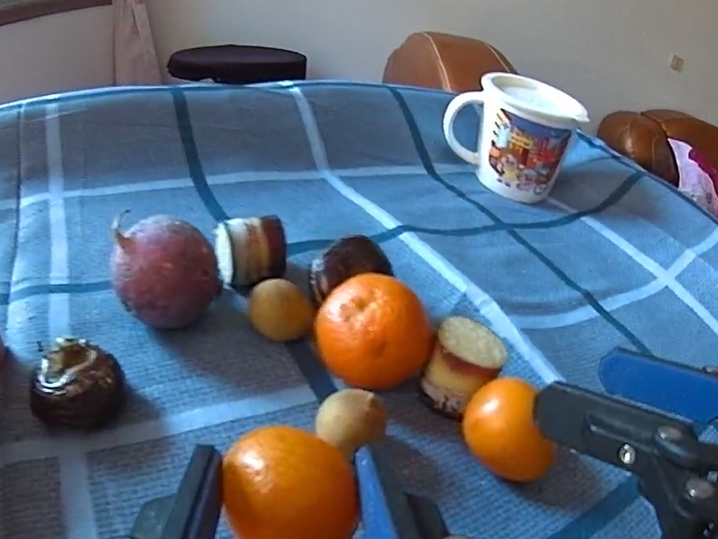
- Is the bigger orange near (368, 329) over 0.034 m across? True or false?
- True.
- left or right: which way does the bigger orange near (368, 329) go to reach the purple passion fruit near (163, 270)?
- Left.
